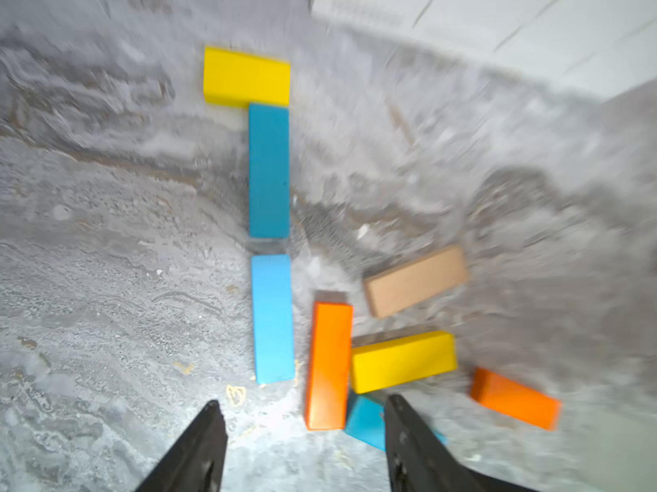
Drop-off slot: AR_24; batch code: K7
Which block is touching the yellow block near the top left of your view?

The dark teal block is touching it.

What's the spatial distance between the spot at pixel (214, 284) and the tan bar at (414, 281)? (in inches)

approximately 6.1 inches

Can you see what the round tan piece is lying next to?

It's rectangular, not round, and lies by a yellow block.

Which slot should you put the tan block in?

It should go in slot AR_24.

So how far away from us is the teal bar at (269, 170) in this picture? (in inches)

approximately 7.6 inches

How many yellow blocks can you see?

I can see two yellow blocks.

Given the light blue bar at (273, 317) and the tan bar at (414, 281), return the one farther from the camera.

the tan bar

